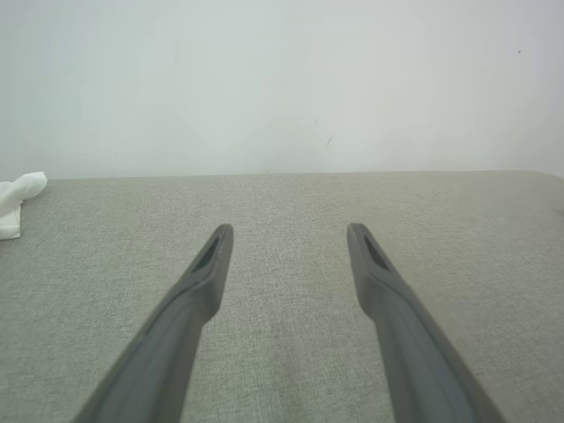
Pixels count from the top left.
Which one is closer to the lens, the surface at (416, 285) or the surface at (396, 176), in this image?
the surface at (416, 285)
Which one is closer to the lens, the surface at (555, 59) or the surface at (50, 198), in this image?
the surface at (50, 198)
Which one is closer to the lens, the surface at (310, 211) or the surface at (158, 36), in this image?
the surface at (310, 211)
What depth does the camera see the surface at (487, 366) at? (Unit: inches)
6.7 inches
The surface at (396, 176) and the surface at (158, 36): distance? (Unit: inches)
16.0 inches
